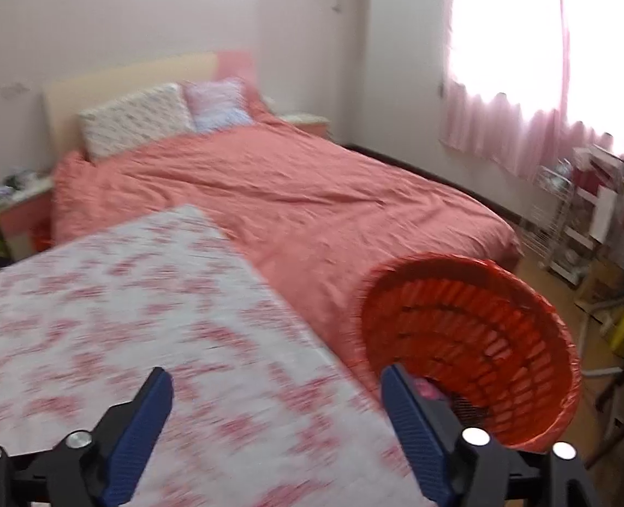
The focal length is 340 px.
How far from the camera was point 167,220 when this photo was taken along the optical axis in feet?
1.54

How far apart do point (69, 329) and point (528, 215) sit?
8.428ft

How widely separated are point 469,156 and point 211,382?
2.69 meters

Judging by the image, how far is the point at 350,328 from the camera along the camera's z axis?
1.021 feet

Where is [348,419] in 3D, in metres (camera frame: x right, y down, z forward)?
(0.029, 0.120, 0.223)

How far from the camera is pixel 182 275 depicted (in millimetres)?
360

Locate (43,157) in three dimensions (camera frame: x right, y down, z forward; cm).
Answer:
(-173.1, -69.1, 163.3)

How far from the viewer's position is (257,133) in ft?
6.38

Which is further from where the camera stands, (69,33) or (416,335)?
(69,33)

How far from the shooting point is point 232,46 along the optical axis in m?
2.15

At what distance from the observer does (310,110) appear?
2.88 meters

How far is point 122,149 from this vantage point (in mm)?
1691

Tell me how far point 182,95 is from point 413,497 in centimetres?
233.1

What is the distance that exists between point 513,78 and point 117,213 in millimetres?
2504

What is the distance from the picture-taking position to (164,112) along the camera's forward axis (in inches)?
72.43

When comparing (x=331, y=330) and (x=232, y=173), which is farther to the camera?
(x=232, y=173)

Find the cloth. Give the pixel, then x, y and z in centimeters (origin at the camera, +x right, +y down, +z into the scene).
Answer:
(61, 364), at (-23.0, 9.9, 23.6)

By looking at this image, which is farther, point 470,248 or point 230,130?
point 230,130
